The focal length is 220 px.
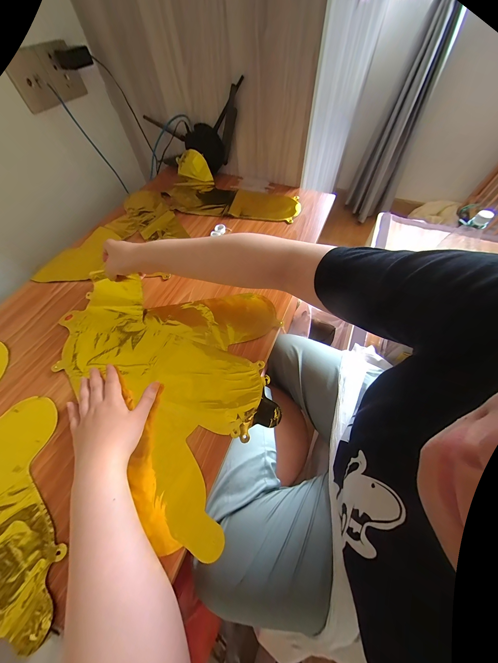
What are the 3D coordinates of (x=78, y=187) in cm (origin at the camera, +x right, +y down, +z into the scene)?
(-51.8, -43.8, 66.4)

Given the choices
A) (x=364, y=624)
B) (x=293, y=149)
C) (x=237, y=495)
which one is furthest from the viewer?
(x=293, y=149)

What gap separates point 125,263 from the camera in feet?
1.26

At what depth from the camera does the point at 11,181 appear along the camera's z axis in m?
0.59

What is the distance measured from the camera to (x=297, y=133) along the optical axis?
54.6 centimetres

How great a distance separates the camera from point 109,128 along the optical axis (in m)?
0.68

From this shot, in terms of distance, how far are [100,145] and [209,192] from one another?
40.9 centimetres

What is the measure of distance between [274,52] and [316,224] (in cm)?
33.6

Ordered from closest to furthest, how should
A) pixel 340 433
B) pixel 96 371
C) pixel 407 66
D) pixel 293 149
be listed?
pixel 96 371 → pixel 340 433 → pixel 293 149 → pixel 407 66

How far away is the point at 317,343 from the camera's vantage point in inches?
24.96

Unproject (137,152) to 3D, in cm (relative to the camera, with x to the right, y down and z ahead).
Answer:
(-37.4, -60.3, 73.3)

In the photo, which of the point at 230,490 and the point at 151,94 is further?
the point at 151,94

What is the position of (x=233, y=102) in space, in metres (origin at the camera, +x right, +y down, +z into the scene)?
(-0.037, -0.554, 0.526)

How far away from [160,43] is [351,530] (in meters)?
1.01

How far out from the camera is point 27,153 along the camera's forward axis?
0.57m

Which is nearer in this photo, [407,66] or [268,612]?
[268,612]

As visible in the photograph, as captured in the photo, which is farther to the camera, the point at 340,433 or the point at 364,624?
the point at 340,433

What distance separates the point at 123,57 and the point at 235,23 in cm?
31.3

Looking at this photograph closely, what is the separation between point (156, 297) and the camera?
459 millimetres

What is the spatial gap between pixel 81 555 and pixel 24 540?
14.2 cm

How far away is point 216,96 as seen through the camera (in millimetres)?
534

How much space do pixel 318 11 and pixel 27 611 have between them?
957mm

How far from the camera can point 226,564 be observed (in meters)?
0.35
